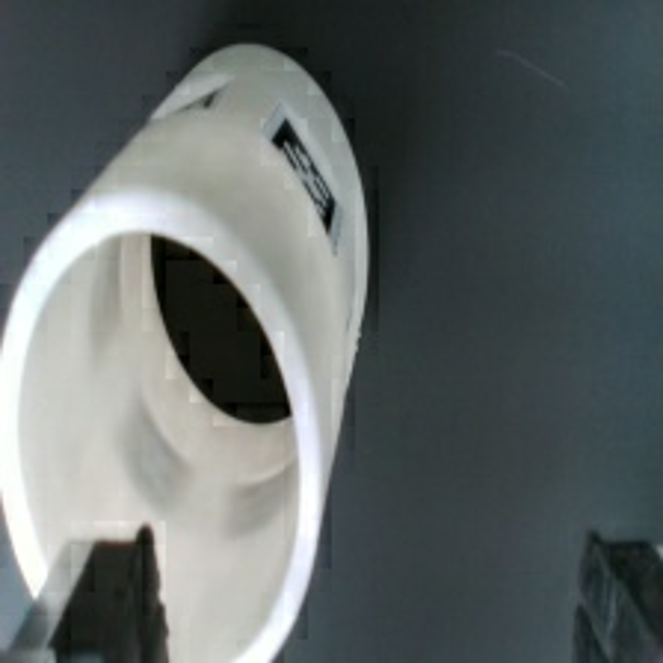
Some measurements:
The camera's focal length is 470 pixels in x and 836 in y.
[request] Report the depth value at the spot at pixel (164,424). Measure in cm.
[reply] 15.6 cm
[request] the spot at pixel (291,347) further from lens than the spot at pixel (371,590)
[reply] No
[request] Depth-wise, how much farther is the spot at pixel (626,324) than the spot at pixel (306,566)? Measure in cm.
[reply] 9.7 cm
